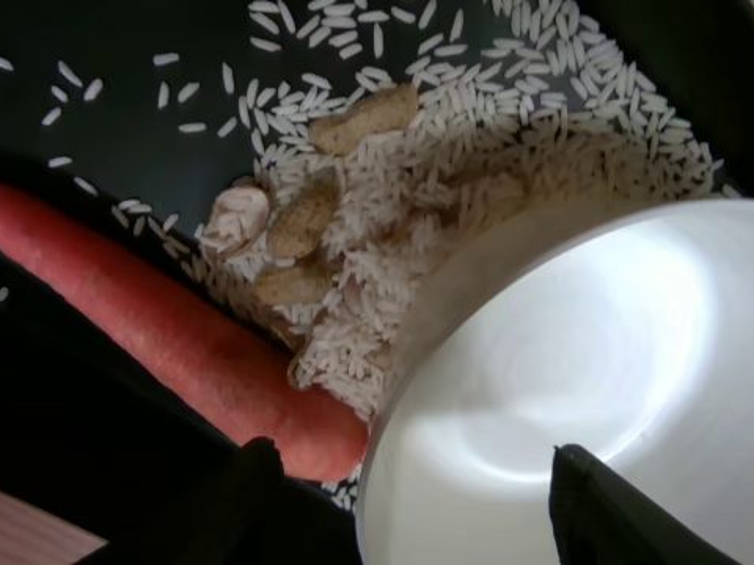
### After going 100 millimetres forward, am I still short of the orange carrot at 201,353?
no

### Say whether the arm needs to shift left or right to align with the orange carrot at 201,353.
left

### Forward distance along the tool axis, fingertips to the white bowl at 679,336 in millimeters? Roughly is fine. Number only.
48

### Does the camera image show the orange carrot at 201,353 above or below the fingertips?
above

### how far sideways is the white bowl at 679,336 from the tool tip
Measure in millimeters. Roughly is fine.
right: 73

